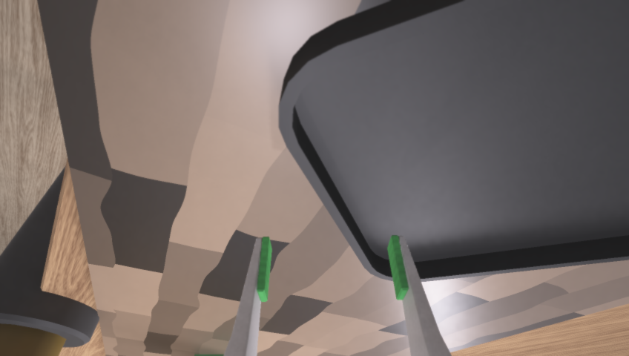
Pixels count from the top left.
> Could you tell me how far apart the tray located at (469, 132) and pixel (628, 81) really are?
4.0 cm
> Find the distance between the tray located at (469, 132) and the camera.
10.2 cm
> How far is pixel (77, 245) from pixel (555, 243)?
24.8 cm
